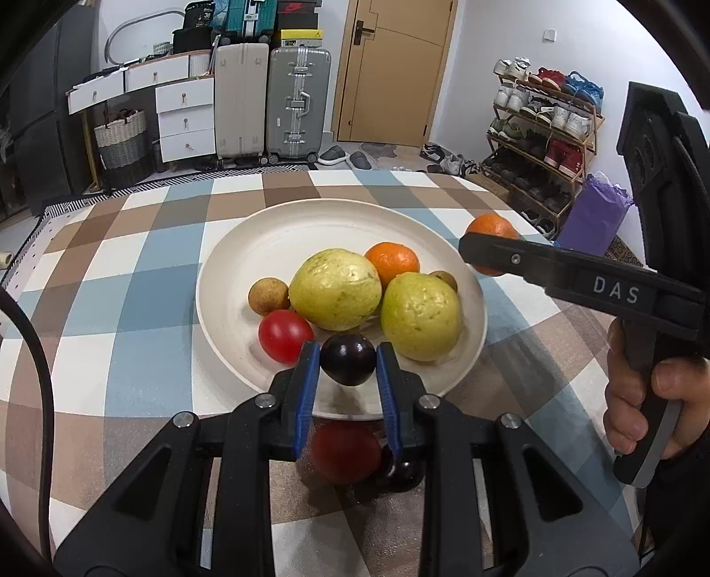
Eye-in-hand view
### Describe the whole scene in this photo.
A gripper reaches over a table with a checked cloth in brown, blue and white, where a pale plate holds several fruits and other round items. A hand on the right holds a dark handheld device marked DAS, with an orange item near its tip. Behind the table are suitcases, white drawers, a closed door and a rack full of shoes.

### how far past the spot at 562,202 is the spot at 484,166, depth-wise
Reply in plain English.
About 21.1 inches further away.

### Camera distance of the dark plum at 349,358? Reply in plain English.
Close to 4.7 inches.

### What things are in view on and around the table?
Plate, assorted round fruits, checked tablecloth, gripper, handheld device, hand, suitcases, drawers, basket, door, shoe rack, purple bag

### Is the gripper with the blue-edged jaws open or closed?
Partly open, with a dark round item between its jaws

